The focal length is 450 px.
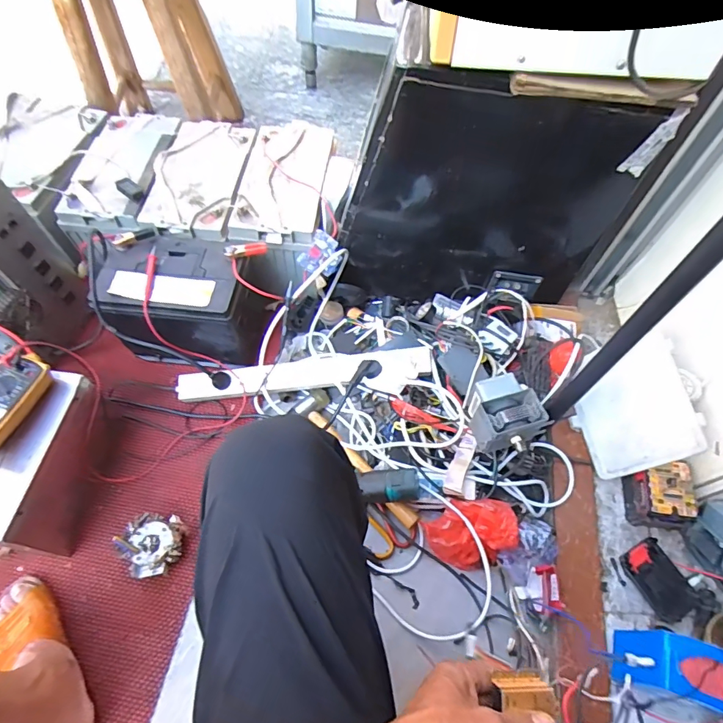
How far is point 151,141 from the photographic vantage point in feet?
3.081

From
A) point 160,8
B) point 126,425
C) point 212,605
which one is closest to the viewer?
point 212,605

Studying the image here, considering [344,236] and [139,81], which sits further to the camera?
[139,81]

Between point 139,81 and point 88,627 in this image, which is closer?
point 88,627

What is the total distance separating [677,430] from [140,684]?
2.979ft

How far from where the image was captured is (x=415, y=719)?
0.983 ft

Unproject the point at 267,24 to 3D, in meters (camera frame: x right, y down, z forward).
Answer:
(-0.318, -1.129, 1.581)

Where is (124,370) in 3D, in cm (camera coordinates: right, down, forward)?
(-48.0, 2.1, 91.2)

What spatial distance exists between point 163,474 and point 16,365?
0.948ft

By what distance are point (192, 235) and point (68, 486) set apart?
1.581 feet

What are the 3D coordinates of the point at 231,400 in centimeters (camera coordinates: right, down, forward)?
(-25.0, 7.7, 86.0)

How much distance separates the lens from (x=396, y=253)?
984 mm

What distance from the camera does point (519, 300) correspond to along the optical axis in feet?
2.810

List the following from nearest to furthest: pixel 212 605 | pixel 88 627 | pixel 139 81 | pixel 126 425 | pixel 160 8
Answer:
pixel 212 605
pixel 88 627
pixel 126 425
pixel 160 8
pixel 139 81

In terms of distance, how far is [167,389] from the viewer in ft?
2.863

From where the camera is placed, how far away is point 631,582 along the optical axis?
2.357 ft

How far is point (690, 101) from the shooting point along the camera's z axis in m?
0.581

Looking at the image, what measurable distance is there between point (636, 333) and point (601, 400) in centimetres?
32.5

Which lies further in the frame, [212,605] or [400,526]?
[400,526]

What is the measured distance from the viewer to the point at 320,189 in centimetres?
89.7

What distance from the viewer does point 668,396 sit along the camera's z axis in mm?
724

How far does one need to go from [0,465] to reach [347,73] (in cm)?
138.3

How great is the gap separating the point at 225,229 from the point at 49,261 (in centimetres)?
32.2
